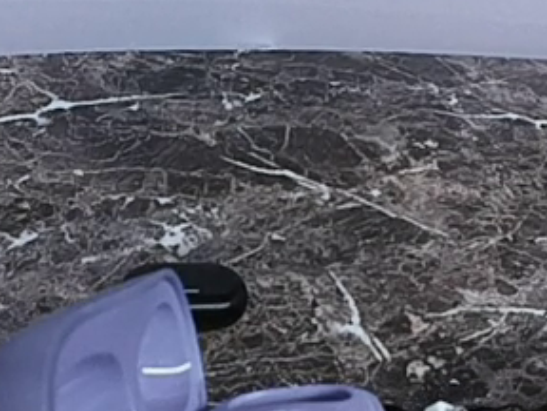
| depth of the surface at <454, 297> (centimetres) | 40.0 |
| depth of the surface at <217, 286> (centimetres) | 33.3 |
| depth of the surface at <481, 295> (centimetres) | 40.8 |
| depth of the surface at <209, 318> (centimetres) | 32.8 |
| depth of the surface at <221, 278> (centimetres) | 33.9 |
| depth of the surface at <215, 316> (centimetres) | 32.9 |
